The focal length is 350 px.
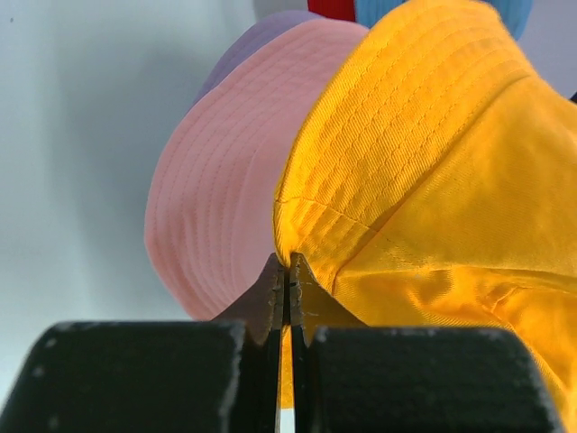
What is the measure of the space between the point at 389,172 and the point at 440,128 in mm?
31

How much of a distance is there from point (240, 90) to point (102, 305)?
18.5cm

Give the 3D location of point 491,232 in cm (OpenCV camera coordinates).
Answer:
(9.0, 0.6, 15.6)

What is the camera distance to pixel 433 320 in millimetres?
156

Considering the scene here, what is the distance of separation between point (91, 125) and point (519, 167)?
283 millimetres

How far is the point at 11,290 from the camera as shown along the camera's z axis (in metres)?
0.221

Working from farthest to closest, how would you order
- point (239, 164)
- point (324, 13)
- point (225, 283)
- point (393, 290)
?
point (324, 13) → point (225, 283) → point (239, 164) → point (393, 290)

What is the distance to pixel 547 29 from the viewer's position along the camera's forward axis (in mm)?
699

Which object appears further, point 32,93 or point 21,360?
point 32,93

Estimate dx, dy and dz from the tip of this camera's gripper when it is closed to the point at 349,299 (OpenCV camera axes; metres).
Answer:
(0.026, 0.016, 0.000)

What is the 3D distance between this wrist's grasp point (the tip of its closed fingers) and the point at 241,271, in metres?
0.062

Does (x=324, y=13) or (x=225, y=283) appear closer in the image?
(x=225, y=283)

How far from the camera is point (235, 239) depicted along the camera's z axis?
0.201m

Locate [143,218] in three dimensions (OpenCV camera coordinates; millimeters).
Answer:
(-122, 0, 290)

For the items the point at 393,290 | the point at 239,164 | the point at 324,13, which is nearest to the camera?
the point at 393,290

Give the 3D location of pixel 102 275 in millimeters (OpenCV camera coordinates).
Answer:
(-142, 42, 262)

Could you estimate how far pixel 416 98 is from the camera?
0.149 m

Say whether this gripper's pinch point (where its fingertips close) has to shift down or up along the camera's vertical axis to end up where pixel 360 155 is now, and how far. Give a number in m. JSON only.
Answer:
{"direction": "up", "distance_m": 0.044}

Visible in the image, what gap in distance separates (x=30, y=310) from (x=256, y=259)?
159 mm

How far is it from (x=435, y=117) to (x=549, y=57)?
768 mm

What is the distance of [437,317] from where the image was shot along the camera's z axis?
0.513ft

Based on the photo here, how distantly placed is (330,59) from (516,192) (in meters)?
0.125

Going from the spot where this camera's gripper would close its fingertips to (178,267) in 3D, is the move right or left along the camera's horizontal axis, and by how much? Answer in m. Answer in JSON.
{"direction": "left", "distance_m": 0.069}

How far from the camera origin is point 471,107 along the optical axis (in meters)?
0.156

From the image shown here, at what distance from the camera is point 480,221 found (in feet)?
0.514

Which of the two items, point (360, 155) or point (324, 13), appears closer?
point (360, 155)

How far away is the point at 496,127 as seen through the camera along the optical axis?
158 millimetres
